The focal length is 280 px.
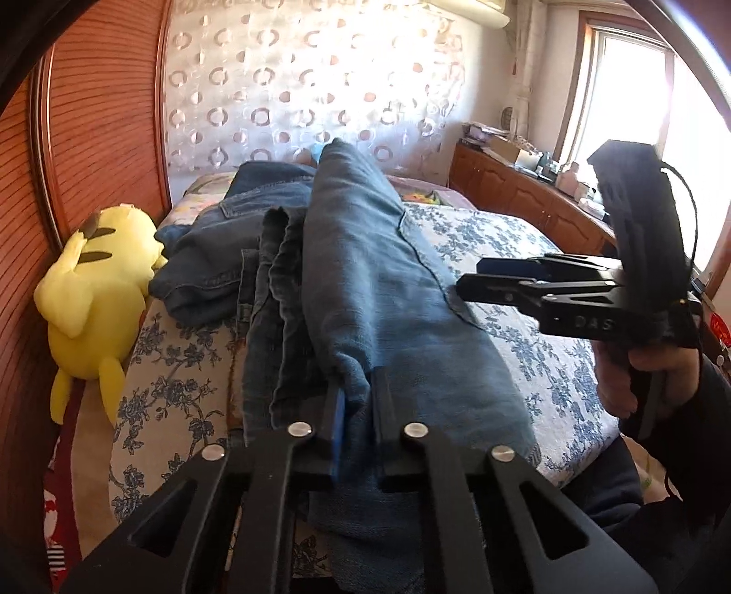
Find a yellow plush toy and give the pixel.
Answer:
(92, 293)

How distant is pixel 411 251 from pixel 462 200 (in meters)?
1.483

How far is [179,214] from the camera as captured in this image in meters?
0.814

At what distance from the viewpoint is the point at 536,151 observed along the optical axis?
4.875 ft

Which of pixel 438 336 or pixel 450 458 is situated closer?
pixel 450 458

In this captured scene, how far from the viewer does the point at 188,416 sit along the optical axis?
157 millimetres

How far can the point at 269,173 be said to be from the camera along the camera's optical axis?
353 mm

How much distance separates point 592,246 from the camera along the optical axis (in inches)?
42.33

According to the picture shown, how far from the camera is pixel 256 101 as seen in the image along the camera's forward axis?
4.729 feet

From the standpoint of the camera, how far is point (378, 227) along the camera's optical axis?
0.547 feet

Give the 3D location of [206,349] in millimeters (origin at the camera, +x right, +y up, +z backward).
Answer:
(-120, -33, -199)

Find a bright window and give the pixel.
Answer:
(626, 101)

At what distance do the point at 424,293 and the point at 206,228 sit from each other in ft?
0.644

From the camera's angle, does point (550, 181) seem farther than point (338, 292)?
Yes

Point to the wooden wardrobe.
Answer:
(92, 137)

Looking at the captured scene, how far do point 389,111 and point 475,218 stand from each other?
1.767m

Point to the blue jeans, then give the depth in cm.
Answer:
(366, 283), 13.5 cm

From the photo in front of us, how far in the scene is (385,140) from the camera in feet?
6.116

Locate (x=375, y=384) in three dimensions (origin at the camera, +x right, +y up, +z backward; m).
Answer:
(0.006, -0.028, -0.100)

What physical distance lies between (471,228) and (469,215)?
63 millimetres

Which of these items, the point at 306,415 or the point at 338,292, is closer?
the point at 306,415
